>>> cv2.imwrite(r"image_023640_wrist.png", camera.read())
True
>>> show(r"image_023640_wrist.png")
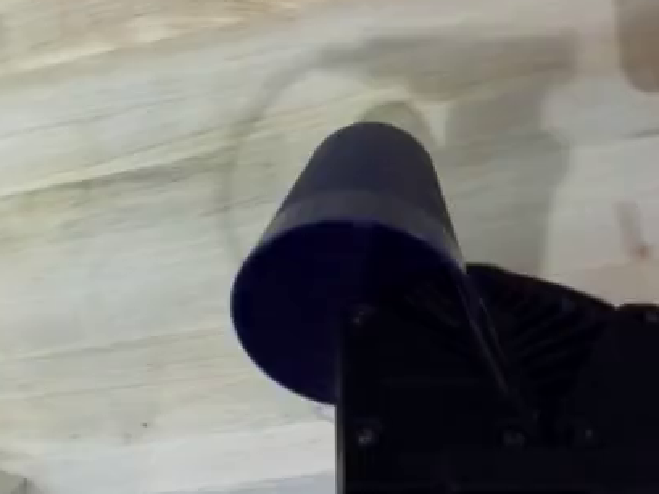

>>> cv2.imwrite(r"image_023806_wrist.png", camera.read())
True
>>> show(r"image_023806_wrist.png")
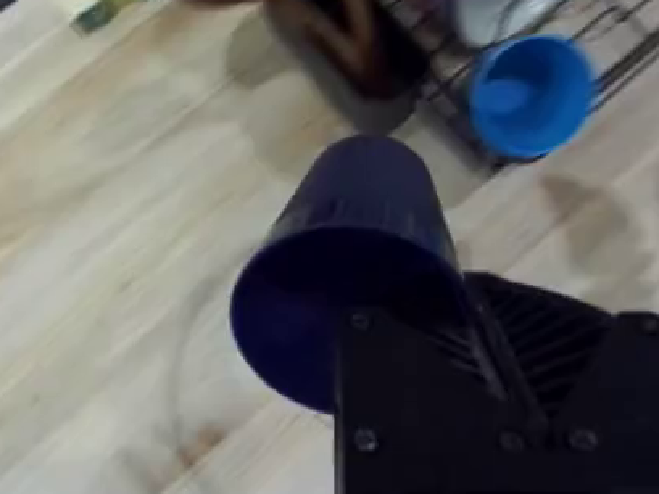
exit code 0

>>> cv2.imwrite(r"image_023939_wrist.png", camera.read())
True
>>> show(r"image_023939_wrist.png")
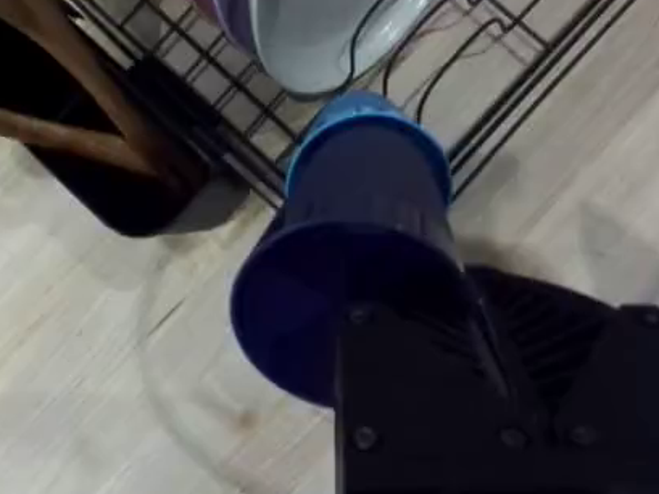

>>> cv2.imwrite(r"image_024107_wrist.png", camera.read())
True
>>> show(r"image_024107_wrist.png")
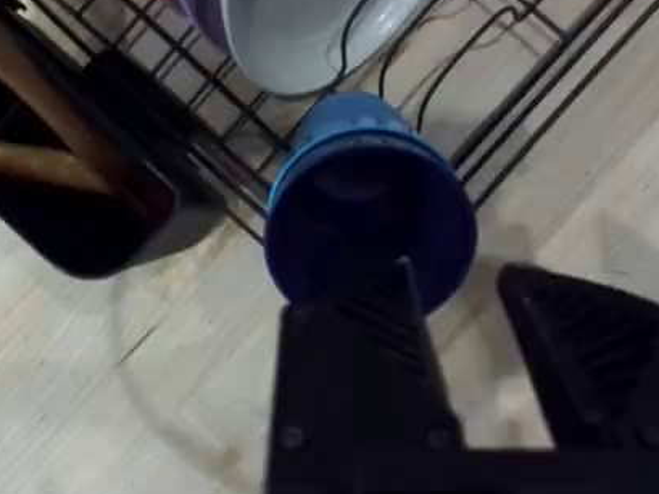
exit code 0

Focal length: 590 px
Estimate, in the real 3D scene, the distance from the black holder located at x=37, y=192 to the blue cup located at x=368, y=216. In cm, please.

14.5

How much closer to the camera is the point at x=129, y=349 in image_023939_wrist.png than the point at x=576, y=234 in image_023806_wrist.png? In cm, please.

10.3

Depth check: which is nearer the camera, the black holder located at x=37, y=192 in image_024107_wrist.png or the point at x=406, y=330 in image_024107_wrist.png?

point at x=406, y=330 in image_024107_wrist.png

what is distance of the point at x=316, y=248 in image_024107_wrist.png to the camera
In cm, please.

26.3

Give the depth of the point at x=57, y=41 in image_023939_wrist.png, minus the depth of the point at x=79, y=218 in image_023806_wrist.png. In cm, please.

-23.8

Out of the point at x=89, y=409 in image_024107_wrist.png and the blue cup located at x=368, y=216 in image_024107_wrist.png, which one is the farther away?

point at x=89, y=409 in image_024107_wrist.png

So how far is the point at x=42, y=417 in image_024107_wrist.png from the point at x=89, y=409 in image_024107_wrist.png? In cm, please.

2.8

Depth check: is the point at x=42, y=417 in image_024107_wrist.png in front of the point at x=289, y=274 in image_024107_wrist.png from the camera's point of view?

Nope

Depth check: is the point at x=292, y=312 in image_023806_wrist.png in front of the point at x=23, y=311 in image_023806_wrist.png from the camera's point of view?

Yep

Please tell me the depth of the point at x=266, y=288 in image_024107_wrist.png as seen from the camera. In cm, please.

34.1

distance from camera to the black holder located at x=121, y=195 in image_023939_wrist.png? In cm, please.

29.4

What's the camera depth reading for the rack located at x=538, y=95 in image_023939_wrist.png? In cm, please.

38.2

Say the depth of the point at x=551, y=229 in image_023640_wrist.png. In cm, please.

43.1

